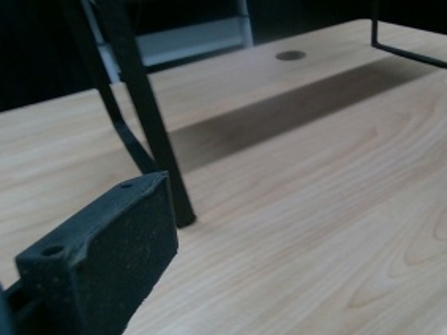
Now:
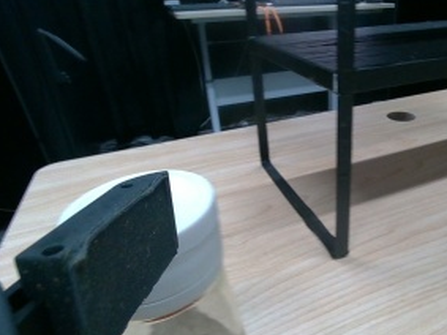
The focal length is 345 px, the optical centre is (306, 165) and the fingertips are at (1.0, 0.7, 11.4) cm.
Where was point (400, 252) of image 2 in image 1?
[261, 207]
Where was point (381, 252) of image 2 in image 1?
[238, 210]
